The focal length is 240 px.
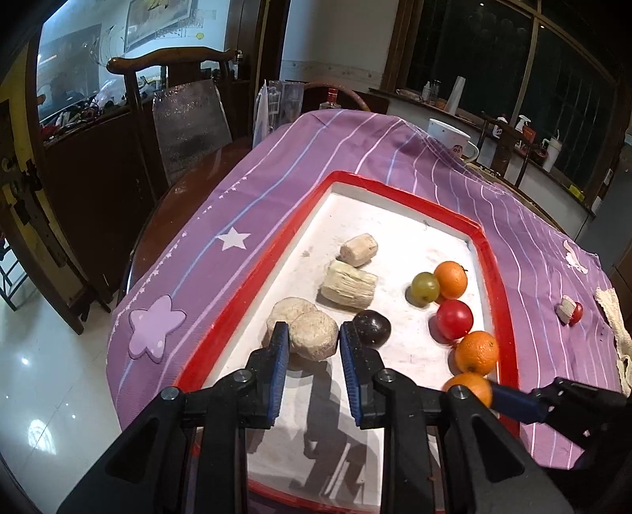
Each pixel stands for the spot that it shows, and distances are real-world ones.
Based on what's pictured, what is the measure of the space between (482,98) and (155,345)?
1909 mm

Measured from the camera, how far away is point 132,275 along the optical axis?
0.681 feet

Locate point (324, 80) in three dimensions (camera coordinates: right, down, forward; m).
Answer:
(0.068, -1.336, 1.377)

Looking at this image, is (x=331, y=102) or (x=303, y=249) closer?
(x=303, y=249)

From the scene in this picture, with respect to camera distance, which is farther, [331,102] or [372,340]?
[331,102]

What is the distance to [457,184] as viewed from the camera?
420 millimetres

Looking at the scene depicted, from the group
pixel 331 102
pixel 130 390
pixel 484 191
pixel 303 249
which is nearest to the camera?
pixel 130 390

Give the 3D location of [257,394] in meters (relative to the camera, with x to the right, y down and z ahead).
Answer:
(-0.019, 0.043, 0.072)

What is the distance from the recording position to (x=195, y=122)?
49.2cm

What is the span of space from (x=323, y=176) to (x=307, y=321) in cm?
23.5

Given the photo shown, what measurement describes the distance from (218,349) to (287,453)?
0.241 ft

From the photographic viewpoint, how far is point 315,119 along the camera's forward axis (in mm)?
350

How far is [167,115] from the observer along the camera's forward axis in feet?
1.368

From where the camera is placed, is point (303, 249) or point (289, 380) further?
point (303, 249)

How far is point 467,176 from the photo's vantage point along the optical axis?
454 millimetres

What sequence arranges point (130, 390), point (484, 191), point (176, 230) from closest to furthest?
point (130, 390) → point (176, 230) → point (484, 191)

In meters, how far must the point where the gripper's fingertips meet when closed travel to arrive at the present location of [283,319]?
0.019

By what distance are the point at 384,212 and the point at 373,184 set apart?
0.036 metres

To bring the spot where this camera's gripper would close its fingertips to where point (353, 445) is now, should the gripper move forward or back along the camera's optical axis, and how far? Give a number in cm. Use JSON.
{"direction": "back", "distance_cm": 1.8}

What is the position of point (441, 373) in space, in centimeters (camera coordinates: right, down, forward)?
(9.4, 8.0, 14.9)

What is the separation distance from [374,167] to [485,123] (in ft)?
4.454

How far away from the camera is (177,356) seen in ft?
0.463

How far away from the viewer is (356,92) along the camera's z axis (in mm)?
1346

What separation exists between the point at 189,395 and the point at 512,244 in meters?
0.432

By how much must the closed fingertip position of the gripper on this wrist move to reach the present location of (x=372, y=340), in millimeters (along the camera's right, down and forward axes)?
(37, 13, 16)

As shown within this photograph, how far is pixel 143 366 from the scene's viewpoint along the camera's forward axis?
0.137 m

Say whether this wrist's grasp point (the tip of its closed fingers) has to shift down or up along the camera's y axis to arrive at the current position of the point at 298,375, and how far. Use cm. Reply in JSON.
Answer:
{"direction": "down", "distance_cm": 3.4}
